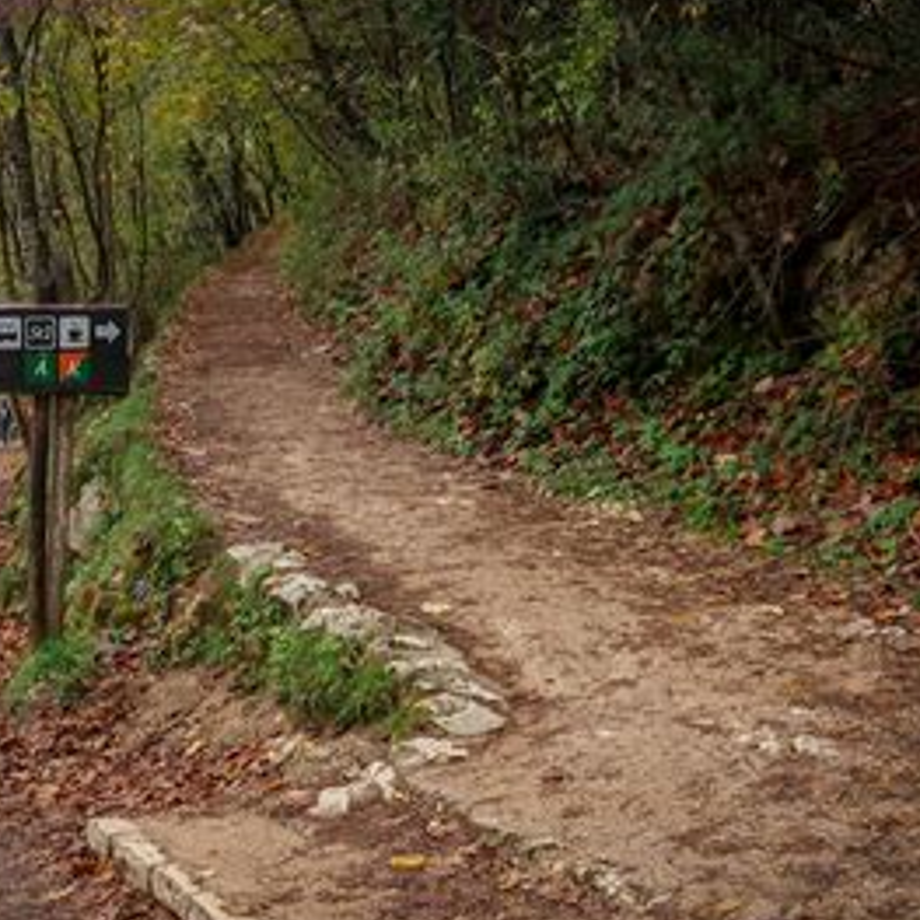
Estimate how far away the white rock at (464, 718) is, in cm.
613.7
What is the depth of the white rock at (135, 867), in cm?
562.1
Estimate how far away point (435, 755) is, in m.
5.92
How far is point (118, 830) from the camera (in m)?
6.06
